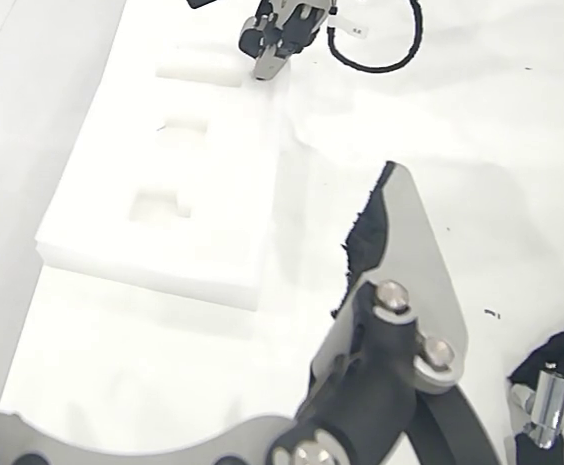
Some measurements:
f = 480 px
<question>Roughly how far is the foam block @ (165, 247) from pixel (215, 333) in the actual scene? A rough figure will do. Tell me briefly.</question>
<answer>They're about 8 cm apart.</answer>
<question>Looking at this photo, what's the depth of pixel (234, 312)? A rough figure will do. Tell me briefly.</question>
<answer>Approximately 43 cm.</answer>
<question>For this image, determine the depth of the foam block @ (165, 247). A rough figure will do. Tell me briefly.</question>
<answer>The foam block @ (165, 247) sits about 42 cm away.</answer>
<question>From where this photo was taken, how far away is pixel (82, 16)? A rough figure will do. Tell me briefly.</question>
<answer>It's 145 cm away.</answer>
